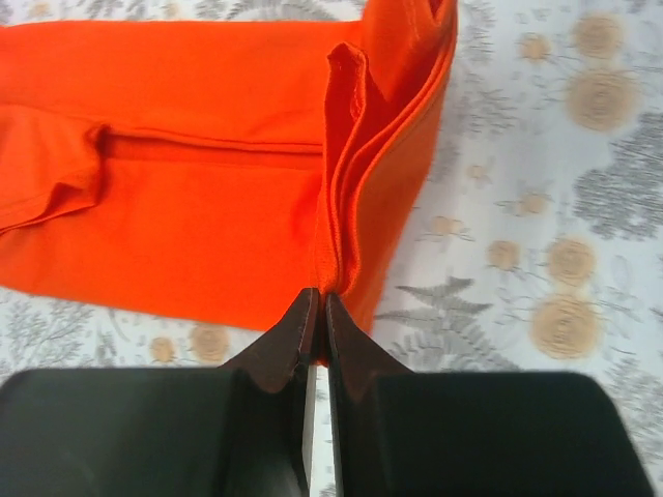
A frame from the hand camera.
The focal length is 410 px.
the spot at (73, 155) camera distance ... 0.304 m.
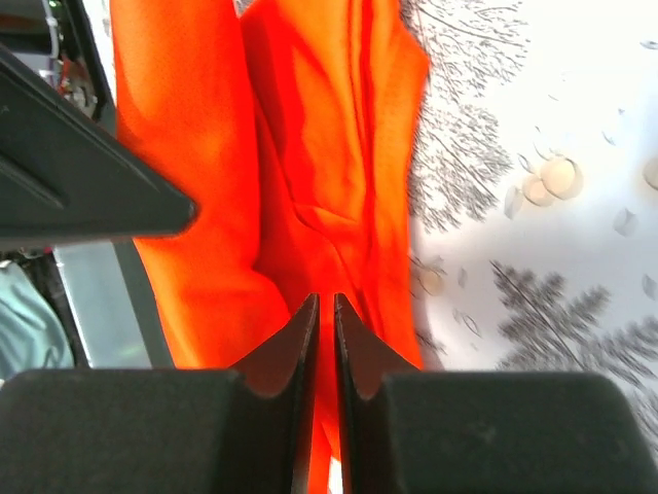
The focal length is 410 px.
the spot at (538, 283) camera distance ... 0.128 m.
